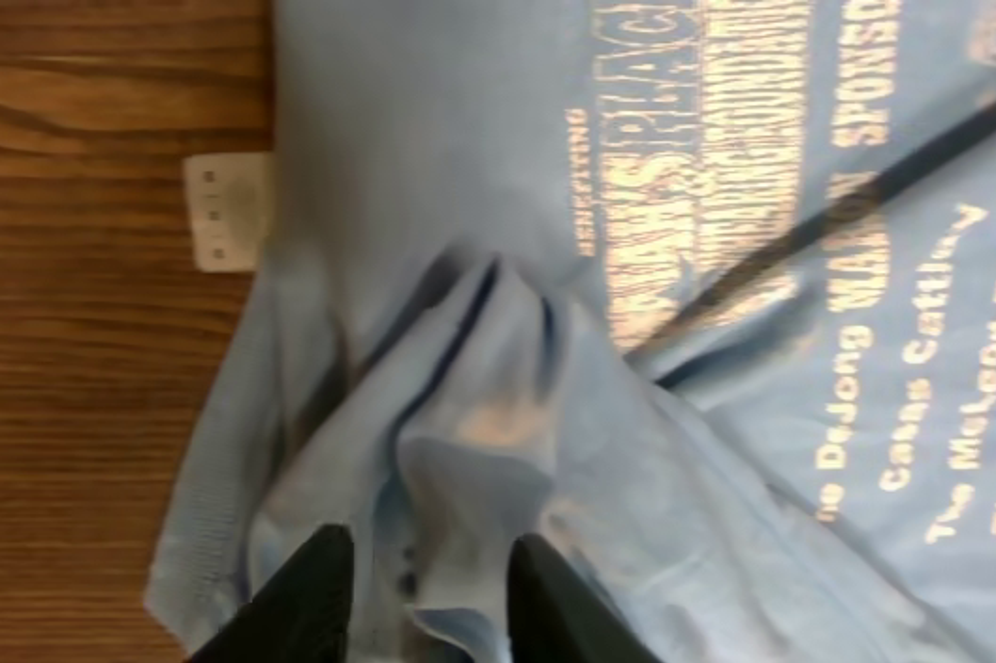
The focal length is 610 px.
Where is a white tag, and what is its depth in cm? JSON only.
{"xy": [217, 210], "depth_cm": 13.8}
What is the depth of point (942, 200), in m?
0.147
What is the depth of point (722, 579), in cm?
16.2
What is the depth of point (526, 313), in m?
0.142
